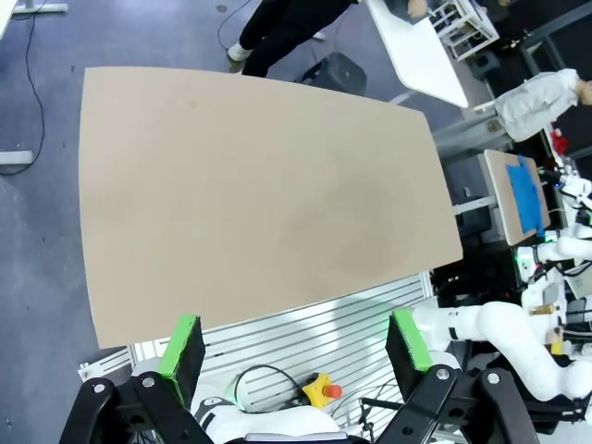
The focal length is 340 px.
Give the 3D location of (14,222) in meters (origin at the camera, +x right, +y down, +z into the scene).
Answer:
(-1.219, -0.025, 1.099)

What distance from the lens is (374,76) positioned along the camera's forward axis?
2.646 m

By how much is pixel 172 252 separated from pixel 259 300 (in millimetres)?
209

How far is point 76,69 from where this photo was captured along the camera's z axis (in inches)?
53.41

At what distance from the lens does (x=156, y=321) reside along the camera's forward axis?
1.901 feet

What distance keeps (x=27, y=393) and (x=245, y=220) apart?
4.172ft

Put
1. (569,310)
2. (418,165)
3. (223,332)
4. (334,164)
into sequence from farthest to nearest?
(569,310), (418,165), (334,164), (223,332)

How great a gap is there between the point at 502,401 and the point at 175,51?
208.8cm

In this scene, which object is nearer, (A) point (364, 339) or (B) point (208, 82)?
(B) point (208, 82)

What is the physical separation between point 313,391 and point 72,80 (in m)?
1.764

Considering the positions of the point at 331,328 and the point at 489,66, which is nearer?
the point at 331,328

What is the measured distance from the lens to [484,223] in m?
2.246

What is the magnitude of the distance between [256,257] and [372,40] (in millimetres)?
2910

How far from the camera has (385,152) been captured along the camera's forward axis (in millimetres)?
1034

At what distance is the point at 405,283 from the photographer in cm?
115.5

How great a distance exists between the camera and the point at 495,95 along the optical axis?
13.672 feet

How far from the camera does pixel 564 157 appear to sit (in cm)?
311.9

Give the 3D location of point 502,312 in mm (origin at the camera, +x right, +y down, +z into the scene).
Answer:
(604, 243, 821)

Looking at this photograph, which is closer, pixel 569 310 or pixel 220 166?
pixel 220 166

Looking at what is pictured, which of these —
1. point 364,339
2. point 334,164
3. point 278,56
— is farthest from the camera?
point 278,56

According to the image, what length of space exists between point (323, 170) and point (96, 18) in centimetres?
173.7

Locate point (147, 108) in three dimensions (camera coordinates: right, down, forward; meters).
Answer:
(-0.321, -0.262, 0.656)

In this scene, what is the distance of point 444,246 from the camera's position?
3.608ft
